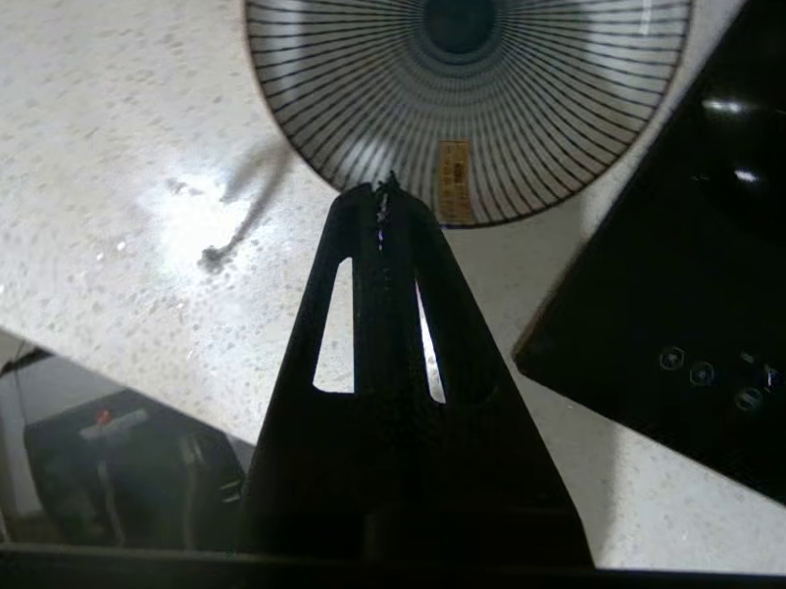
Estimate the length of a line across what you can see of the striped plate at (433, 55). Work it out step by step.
Physical size ~ 17.8 cm
Edge pixels: (249, 55), (682, 55)
Size in the image = 682 - 249 = 433 px
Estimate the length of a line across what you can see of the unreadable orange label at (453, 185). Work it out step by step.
Physical size ~ 3.7 cm
Edge pixels: (452, 140), (455, 225)
Size in the image = sqrt((455 - 452)**2 + (225 - 140)**2) = 85 px
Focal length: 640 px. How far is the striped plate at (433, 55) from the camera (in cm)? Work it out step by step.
Distance = focal length * physical size / size in the image = 640 * 17.8 / 433 = 26.3 cm
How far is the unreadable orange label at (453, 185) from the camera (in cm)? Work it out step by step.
Distance = focal length * physical size / size in the image = 640 * 3.7 / 85 = 27.9 cm
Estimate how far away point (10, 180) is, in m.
0.29
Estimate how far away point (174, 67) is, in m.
0.28
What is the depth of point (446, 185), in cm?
27.8
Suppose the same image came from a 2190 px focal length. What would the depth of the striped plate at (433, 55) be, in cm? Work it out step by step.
Distance = focal length * physical size / size in the image = 2190 * 17.8 / 433 = 90.0 cm
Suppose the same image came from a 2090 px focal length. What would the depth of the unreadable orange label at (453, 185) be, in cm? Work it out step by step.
Distance = focal length * physical size / size in the image = 2090 * 3.7 / 85 = 91.0 cm
